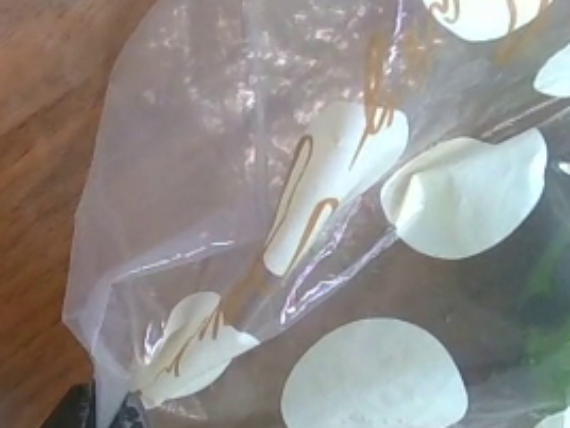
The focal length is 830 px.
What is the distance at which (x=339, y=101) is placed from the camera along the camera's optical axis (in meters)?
0.165

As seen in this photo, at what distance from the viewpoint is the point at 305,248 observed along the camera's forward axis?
6.43 inches

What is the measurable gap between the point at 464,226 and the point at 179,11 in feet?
0.230

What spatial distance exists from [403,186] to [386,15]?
0.033m

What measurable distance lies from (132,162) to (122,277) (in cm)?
2.4

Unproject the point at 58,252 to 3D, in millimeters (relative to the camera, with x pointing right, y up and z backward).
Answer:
(-46, -8, -163)

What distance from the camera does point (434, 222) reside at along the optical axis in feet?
0.561

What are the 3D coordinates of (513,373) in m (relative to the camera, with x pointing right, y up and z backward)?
(0.047, -0.033, -0.179)

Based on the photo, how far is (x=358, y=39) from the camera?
16.6cm

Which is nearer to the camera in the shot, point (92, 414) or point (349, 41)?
point (92, 414)

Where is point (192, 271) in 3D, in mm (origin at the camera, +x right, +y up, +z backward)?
(-18, -11, -156)

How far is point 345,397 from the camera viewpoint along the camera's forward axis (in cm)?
17.0

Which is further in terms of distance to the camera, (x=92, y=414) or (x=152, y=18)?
(x=152, y=18)

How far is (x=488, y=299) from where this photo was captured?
0.575 feet

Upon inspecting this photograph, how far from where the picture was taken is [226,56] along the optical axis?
0.164m

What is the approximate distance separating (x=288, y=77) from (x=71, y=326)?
65 millimetres

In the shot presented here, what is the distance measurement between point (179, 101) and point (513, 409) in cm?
9.4

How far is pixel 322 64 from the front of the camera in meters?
0.166

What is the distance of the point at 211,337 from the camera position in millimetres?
155
